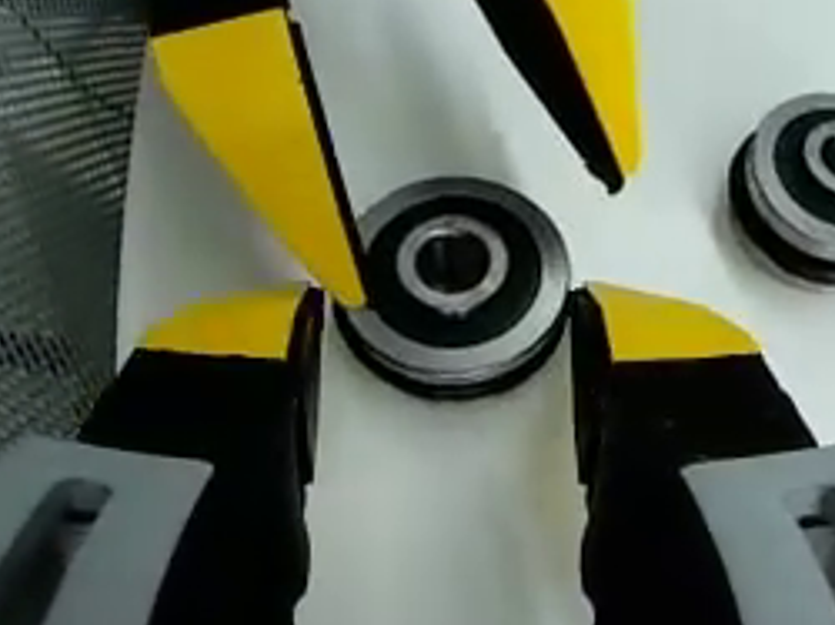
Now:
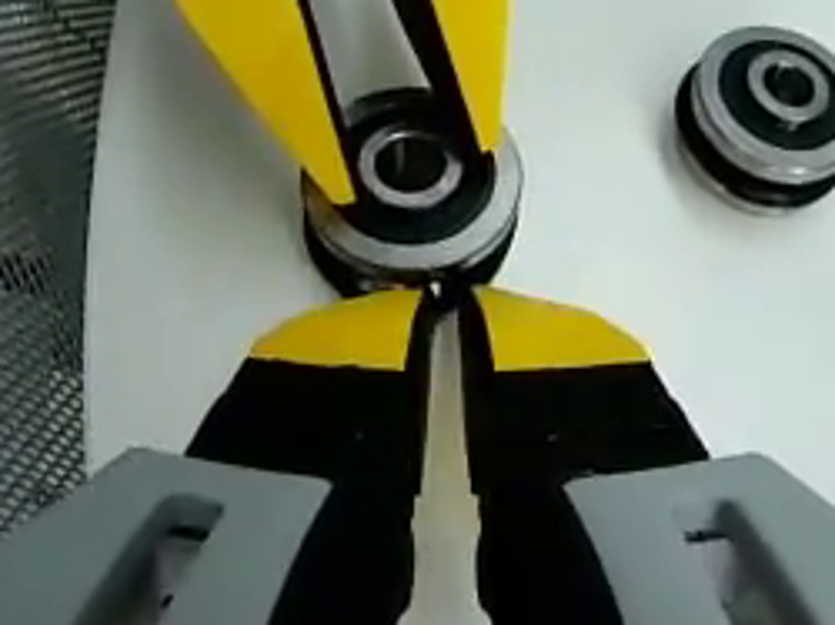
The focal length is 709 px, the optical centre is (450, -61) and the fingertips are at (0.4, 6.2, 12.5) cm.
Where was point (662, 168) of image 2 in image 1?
[719, 250]
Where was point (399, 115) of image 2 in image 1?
[440, 207]
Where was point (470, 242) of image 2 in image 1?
[521, 339]
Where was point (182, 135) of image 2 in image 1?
[192, 224]
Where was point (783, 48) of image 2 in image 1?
out of view
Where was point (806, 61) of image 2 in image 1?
out of view
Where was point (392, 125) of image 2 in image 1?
[433, 219]
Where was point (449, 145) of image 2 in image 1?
[495, 236]
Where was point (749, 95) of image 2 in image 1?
[806, 170]
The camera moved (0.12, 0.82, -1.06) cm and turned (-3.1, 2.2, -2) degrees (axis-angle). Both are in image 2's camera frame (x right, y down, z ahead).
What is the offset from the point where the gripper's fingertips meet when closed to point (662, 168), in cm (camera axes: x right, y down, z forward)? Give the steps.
In image 1: (719, 250)
Lens distortion: too large to triangulate
Depth: about 14.4 cm
Right of the camera: about 4.6 cm
Down from the camera: about 5.0 cm
Offset = (right, down, depth) - fingertips = (4.6, 5.0, 14.4) - (0.4, 6.2, 12.5) = (4.2, -1.2, 1.9) cm
Between the fingers? no
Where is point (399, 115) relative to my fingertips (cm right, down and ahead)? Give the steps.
In image 1: (440, 207)
Lens distortion: too large to triangulate
Depth: about 13.7 cm
Right of the camera = (x - centre x) * depth / focal length = (399 - 450) * 13.7 / 709 = -1.0 cm
Down from the camera = (y - centre y) * depth / focal length = (115 - (-61)) * 13.7 / 709 = 3.4 cm
Offset = (right, down, depth) - fingertips = (-1.0, 3.4, 13.7) - (0.4, 6.2, 12.5) = (-1.4, -2.8, 1.2) cm
Between the fingers? no
